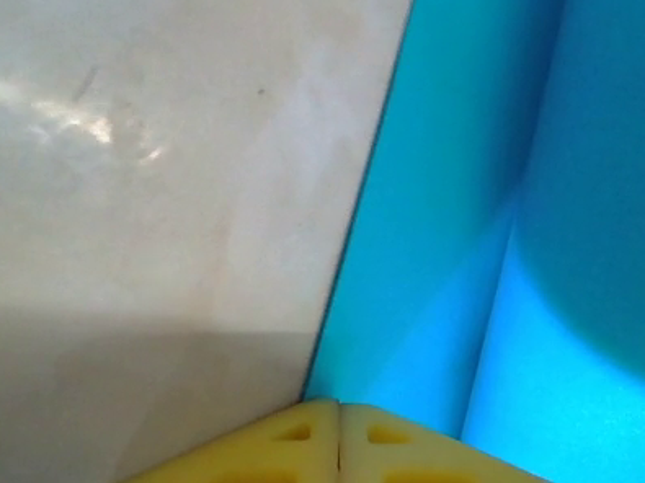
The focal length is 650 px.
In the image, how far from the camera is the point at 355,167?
8.2 centimetres

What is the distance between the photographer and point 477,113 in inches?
3.80

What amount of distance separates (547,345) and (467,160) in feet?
0.104

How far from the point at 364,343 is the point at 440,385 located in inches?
1.06

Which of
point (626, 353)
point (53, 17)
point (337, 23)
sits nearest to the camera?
point (53, 17)

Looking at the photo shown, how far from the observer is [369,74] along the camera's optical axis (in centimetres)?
7.7

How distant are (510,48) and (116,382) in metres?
0.074

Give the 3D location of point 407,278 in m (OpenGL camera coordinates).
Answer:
(0.013, -0.005, -0.097)

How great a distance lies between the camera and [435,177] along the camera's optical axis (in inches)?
3.69

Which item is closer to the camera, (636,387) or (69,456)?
(69,456)

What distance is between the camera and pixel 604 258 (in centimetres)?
9.2

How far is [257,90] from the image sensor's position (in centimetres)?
6.4

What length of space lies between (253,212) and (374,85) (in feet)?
0.076

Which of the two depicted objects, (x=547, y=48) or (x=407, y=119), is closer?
(x=407, y=119)

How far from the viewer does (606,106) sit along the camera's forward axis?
0.297 ft

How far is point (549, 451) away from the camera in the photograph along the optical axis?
10.6cm

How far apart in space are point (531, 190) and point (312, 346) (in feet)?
0.154

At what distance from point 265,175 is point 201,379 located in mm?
24

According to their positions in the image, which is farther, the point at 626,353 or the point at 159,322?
the point at 626,353

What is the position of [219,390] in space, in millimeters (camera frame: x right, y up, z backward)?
(-12, -17, -77)

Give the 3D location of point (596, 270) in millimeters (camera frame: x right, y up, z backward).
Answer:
(40, -4, -93)

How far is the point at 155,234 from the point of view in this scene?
6.1 cm

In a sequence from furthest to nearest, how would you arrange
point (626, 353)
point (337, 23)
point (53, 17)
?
point (626, 353) → point (337, 23) → point (53, 17)
